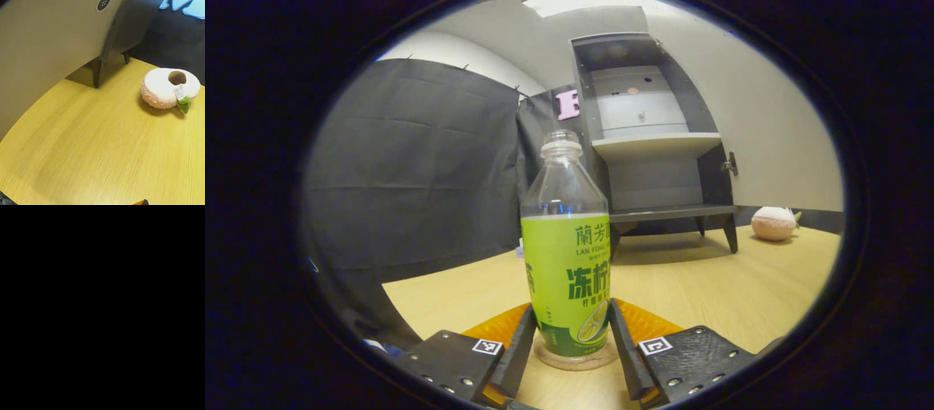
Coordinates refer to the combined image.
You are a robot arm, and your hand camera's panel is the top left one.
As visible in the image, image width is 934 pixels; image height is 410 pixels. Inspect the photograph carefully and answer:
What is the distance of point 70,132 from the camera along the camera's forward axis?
393 mm

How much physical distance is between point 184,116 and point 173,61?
475 mm

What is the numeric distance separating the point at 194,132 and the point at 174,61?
21.53 inches

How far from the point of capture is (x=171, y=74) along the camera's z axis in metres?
0.453

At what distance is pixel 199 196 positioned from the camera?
0.795 feet

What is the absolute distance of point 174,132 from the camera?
0.401 m

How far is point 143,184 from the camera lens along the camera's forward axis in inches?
11.15

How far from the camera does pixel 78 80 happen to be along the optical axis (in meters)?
0.572

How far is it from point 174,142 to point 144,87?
192mm

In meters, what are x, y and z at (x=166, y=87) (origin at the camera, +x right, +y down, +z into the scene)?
(0.175, -0.048, 0.429)

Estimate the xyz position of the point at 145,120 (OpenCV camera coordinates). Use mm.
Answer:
(120, 55, 436)

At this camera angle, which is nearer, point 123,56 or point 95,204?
point 95,204

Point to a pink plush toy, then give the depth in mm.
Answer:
(169,89), 429 mm

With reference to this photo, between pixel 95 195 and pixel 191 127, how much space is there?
0.351 m

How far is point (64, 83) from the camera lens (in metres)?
0.558

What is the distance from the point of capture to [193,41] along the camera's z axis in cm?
71.8

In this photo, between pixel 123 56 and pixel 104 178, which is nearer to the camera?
pixel 104 178

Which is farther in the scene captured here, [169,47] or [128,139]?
[169,47]
